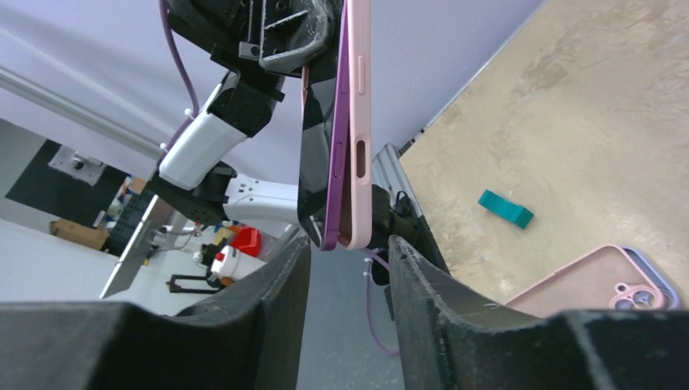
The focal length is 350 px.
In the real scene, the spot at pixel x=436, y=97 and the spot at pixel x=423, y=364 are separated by 78 cm, point to point.
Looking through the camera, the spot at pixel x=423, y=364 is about 8 cm away.
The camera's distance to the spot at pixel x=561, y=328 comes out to 3 cm.
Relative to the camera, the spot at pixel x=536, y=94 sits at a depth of 56 cm.
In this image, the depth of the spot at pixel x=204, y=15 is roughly 30 cm.
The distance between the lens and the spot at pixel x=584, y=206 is 42 cm.
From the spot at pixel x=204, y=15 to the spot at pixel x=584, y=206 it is 45 cm.
